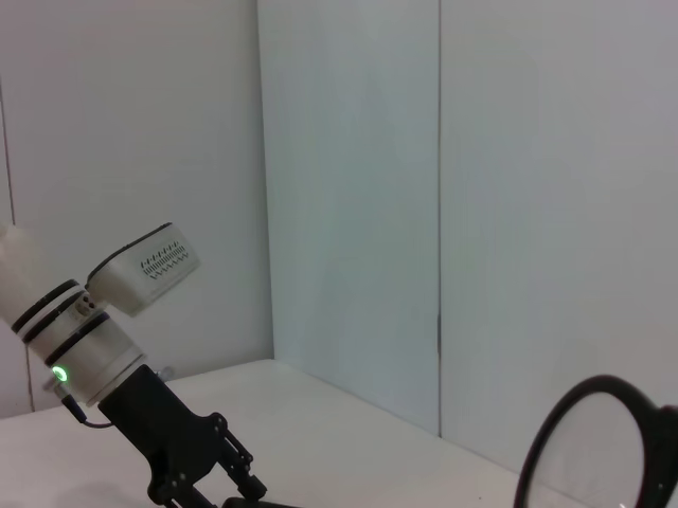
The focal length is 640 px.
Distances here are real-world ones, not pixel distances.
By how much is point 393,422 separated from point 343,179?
0.337m

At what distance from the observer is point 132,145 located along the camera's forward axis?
0.946 meters

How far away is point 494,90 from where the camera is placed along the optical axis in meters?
0.661

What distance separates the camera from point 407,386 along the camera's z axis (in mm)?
836

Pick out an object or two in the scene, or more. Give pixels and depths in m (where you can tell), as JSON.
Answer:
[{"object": "black glasses", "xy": [598, 449]}, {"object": "pale panelled wall", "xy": [351, 191], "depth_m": 0.878}]

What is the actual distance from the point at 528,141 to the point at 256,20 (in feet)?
1.886

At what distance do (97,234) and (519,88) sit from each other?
0.626 m

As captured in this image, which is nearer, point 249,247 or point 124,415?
point 124,415

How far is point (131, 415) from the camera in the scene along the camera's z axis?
0.510 meters

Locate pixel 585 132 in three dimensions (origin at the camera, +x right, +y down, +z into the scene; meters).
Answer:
(0.216, -0.112, 0.584)

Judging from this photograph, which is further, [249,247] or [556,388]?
[249,247]

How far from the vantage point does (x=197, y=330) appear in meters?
1.059

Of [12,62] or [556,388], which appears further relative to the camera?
[12,62]

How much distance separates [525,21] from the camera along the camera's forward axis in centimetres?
62.0

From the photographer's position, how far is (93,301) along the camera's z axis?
1.677ft

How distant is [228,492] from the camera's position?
68.3cm

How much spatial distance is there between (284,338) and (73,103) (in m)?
0.482

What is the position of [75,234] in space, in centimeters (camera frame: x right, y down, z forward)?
(-38.4, -3.2, 91.9)
